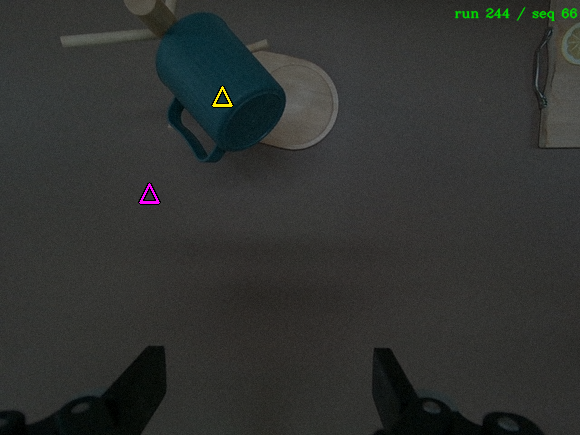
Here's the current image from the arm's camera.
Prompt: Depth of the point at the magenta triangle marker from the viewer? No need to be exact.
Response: I'd estimate 57 centimetres.

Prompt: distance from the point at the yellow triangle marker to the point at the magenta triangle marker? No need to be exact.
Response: That's roughly 35 centimetres.

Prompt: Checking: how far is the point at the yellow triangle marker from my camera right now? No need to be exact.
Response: 28 centimetres.

